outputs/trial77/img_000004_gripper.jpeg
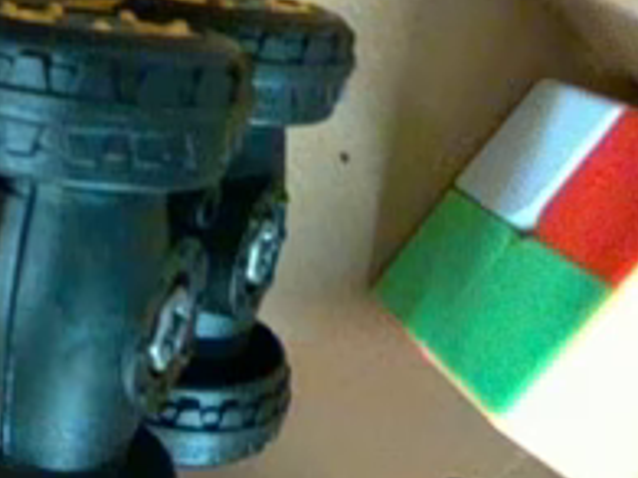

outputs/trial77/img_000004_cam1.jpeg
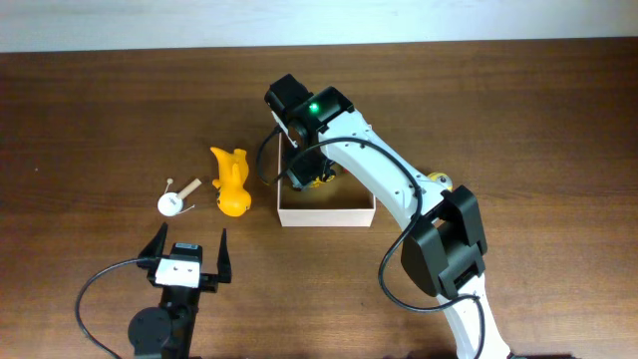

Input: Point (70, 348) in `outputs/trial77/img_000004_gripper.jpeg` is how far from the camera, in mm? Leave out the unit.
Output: 104
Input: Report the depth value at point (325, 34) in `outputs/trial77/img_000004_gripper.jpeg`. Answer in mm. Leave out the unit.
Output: 137
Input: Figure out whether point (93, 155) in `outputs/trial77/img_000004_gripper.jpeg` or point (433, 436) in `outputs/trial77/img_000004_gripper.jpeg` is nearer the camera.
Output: point (93, 155) in `outputs/trial77/img_000004_gripper.jpeg`
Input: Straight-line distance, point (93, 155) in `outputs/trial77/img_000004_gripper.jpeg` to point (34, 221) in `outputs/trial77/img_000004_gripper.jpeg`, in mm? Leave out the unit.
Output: 10
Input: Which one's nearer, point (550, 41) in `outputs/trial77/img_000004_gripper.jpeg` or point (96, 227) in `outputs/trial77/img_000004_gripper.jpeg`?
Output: point (96, 227) in `outputs/trial77/img_000004_gripper.jpeg`
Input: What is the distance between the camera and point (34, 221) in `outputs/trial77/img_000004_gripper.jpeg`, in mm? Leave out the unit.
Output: 99
